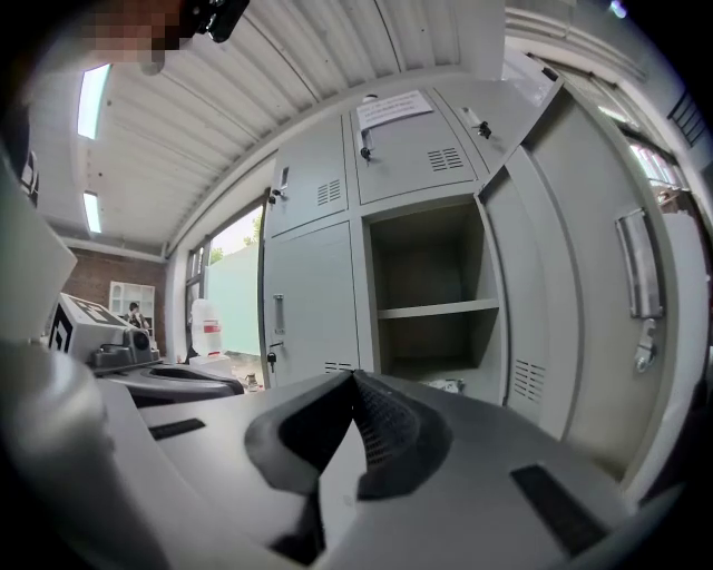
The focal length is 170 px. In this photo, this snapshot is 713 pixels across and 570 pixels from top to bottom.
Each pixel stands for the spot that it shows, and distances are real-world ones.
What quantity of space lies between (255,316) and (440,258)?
1.739 meters

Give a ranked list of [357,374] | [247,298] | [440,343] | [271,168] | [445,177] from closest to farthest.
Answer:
[357,374]
[445,177]
[440,343]
[271,168]
[247,298]

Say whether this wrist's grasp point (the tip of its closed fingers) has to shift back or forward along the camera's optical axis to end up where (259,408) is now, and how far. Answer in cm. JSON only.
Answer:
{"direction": "back", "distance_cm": 5.7}

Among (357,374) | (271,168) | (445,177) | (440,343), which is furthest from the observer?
(271,168)

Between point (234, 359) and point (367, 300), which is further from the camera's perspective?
point (234, 359)

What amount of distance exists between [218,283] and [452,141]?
2.778m

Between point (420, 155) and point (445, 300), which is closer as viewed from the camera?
point (420, 155)

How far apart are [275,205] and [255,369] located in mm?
1770

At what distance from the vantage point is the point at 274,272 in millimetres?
447

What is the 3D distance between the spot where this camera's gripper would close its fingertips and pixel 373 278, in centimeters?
26.2

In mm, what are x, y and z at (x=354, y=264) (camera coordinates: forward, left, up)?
(353, 2, 47)

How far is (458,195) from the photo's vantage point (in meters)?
0.282

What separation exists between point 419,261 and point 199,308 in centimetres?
161.3

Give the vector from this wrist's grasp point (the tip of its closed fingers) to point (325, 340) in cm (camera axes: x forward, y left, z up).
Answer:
(25.6, 5.9, -6.6)

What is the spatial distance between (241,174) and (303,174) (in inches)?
70.36

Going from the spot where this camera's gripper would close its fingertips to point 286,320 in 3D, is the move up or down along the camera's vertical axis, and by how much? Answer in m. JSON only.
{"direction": "down", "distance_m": 0.033}

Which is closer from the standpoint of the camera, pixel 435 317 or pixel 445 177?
pixel 445 177

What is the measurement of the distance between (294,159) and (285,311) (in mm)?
509

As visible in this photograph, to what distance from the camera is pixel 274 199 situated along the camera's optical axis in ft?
1.472

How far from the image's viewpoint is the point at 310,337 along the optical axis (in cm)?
37.9

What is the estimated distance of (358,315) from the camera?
0.338 m

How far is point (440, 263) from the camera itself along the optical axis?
64.6 centimetres

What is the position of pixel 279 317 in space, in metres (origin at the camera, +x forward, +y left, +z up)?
(0.423, 0.204, -0.084)

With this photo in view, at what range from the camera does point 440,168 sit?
0.298m

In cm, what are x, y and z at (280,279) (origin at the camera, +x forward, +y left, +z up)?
(43.3, 20.5, 1.8)

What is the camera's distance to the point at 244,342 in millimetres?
1653

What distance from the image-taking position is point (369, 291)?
0.340 m
